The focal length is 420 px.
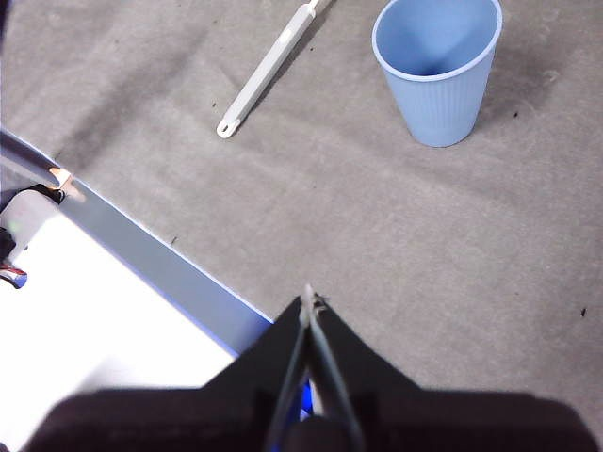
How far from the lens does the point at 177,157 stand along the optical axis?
0.454 meters

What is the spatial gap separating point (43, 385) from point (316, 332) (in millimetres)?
410

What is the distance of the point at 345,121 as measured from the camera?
0.404 m

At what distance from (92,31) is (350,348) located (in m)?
0.638

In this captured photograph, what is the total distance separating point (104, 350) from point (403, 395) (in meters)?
0.405

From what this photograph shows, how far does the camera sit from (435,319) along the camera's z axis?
320 millimetres

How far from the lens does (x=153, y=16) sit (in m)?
0.548

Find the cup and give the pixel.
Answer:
(438, 72)

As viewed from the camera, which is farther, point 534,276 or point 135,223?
point 135,223

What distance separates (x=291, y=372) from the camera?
9.4 cm

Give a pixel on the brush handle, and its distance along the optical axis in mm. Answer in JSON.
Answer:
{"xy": [265, 74], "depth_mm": 441}

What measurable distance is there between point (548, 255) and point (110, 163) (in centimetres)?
44.3

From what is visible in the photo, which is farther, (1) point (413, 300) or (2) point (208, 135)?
(2) point (208, 135)

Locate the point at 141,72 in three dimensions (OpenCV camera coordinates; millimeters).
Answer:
(-203, -186, 518)

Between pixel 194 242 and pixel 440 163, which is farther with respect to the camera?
pixel 194 242

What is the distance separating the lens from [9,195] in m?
0.508

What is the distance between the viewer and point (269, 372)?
0.278ft

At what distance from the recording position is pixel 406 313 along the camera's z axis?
32.8cm

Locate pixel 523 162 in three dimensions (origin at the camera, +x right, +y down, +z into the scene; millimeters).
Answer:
(170, -49, 339)
